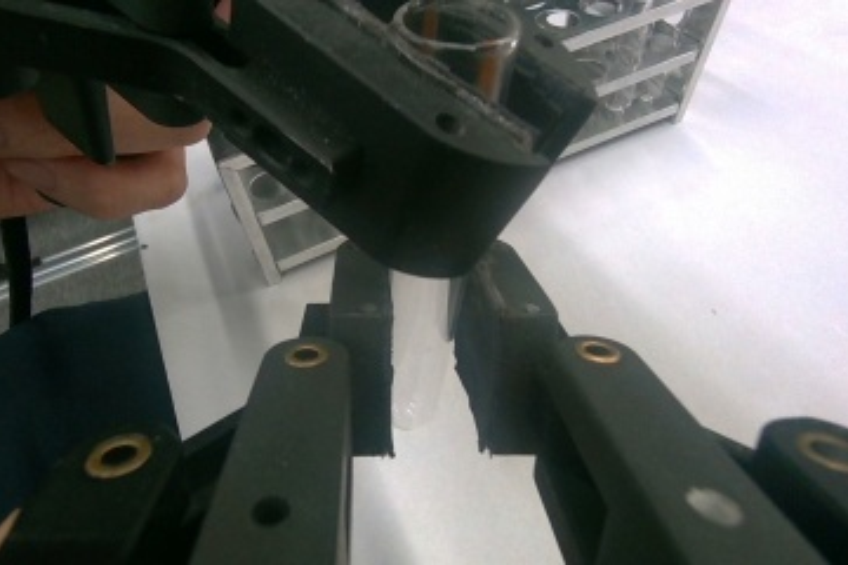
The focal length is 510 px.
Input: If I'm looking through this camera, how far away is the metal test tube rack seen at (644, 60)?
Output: 249 millimetres
